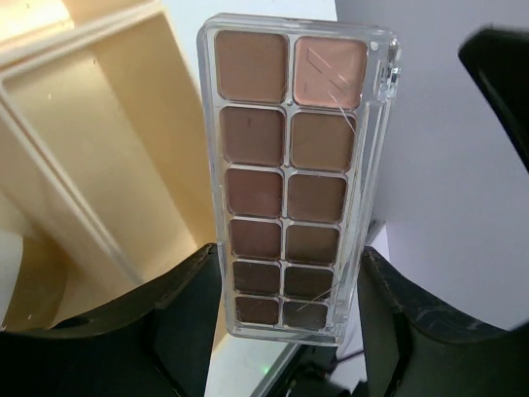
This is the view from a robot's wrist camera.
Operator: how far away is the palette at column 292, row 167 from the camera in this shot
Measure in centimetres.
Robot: Depth: 11.5cm.
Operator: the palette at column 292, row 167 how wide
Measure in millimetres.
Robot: Close to 51mm.
